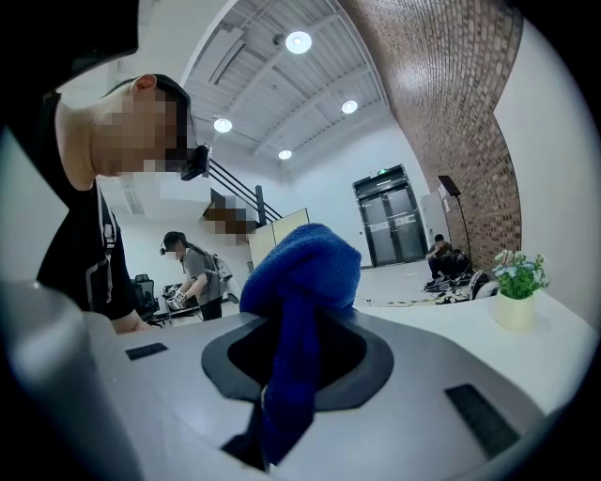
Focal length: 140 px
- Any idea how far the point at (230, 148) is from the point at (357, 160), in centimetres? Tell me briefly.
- A string stretched from the point at (230, 148) to the point at (357, 160) would measure 530.2 cm.
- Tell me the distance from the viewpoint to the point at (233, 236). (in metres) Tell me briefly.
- The z-distance from the camera to the point at (233, 236) is 4.706 m.
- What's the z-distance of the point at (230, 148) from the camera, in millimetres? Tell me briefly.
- The range from the camera to the point at (230, 148) is 5145 mm.
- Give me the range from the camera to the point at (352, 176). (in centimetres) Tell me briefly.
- Along the camera's viewing axis, the point at (352, 176) is 521.9 cm out.
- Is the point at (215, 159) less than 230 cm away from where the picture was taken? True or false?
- False
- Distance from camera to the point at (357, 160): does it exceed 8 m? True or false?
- False
